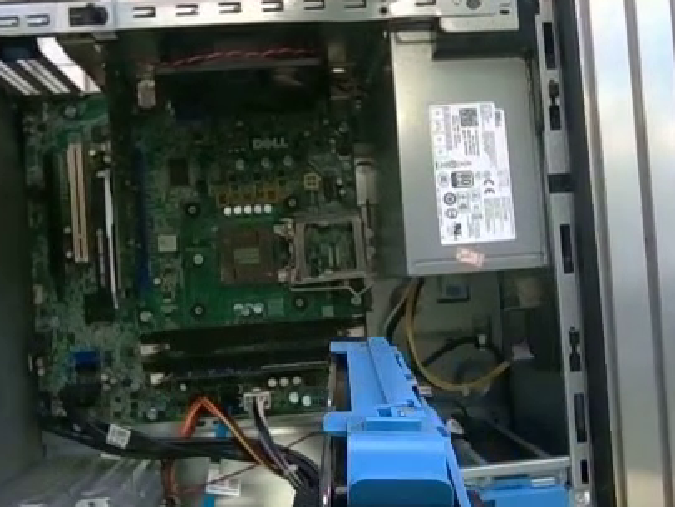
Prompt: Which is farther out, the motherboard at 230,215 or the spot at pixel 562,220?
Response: Farther: the motherboard at 230,215

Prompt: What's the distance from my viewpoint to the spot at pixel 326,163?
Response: 0.502 m, roughly.

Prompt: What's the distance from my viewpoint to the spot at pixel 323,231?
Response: The spot at pixel 323,231 sits about 0.498 m away.

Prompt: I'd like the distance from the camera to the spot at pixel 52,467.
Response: 0.443 m or so.

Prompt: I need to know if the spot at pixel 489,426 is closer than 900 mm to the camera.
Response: Yes

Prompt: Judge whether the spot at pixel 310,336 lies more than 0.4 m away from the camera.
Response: Yes

